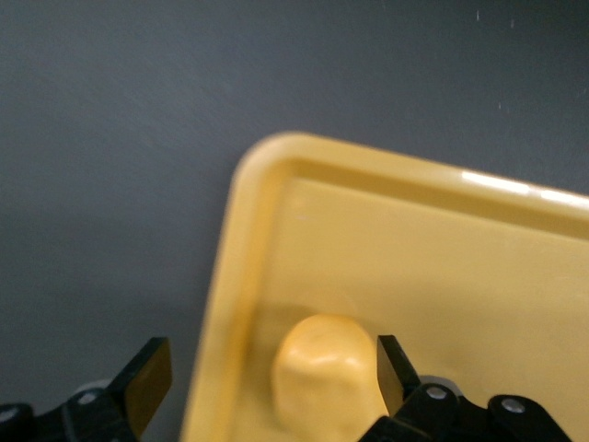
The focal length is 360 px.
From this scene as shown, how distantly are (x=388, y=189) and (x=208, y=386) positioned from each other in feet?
0.56

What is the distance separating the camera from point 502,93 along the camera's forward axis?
0.23 metres

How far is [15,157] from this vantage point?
239 millimetres

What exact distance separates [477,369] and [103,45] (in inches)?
13.02

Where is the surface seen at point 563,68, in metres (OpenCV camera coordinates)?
(0.172, -0.101, 0.229)

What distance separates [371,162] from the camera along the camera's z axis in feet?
0.67

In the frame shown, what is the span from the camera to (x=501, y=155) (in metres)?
0.23

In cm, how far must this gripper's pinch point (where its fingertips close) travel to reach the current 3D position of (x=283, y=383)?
4.8

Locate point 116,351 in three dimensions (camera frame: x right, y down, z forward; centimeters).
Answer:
(-12.6, 8.8, 24.6)

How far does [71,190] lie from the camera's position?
24.0 cm

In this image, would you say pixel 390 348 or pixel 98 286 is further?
pixel 98 286

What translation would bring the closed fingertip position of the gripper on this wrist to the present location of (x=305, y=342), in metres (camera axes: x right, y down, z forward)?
(0.015, 0.005, 0.040)

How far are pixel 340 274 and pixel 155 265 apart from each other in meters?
0.12

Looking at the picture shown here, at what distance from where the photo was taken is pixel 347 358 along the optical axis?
0.20 m

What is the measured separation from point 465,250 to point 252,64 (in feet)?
0.61

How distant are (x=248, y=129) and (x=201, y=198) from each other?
5.5cm

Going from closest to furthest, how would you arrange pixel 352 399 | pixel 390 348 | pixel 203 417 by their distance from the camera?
pixel 390 348 < pixel 352 399 < pixel 203 417

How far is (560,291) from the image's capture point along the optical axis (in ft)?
0.77

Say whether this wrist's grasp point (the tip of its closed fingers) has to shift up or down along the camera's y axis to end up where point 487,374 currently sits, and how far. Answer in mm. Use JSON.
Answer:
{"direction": "down", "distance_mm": 39}

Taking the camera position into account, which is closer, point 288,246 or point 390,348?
point 390,348

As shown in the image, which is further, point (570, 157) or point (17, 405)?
point (570, 157)

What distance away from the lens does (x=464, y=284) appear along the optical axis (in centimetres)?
23.7

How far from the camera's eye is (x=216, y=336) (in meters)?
0.22

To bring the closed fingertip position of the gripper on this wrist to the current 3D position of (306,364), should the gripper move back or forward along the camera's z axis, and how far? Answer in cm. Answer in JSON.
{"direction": "forward", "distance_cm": 3.6}

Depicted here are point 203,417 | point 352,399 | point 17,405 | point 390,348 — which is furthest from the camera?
point 203,417

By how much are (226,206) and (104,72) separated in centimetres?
12.0

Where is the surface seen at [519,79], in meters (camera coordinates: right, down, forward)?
(0.145, -0.095, 0.230)
